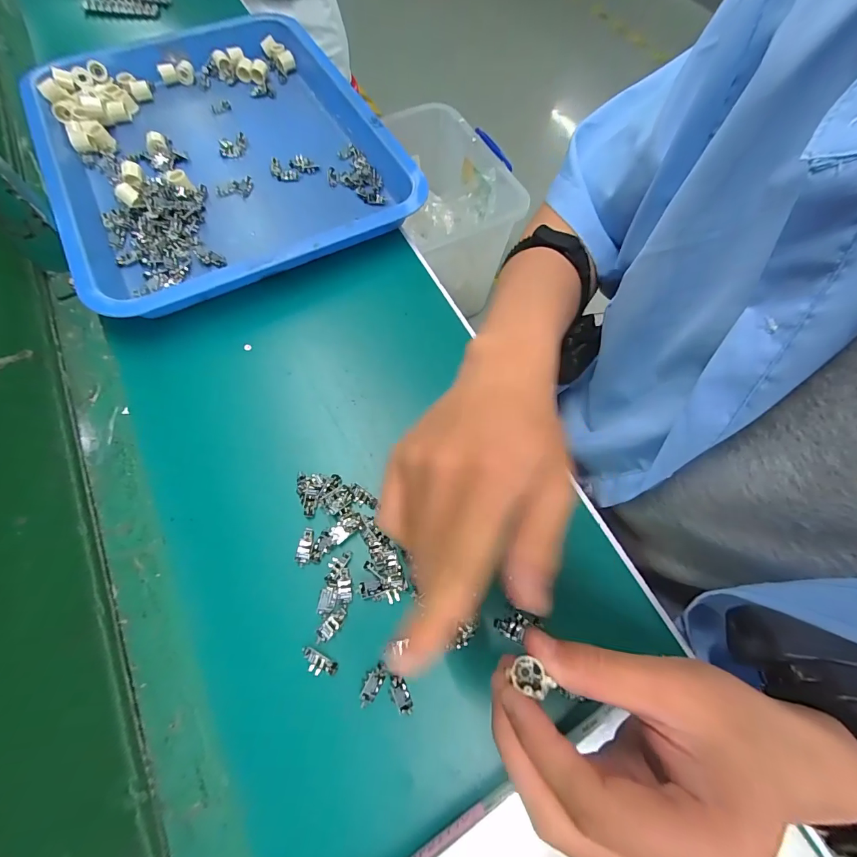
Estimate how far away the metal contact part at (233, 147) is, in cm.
45.7
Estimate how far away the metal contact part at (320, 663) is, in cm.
26.7
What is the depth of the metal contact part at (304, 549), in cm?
29.7
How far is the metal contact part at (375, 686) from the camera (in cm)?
26.7
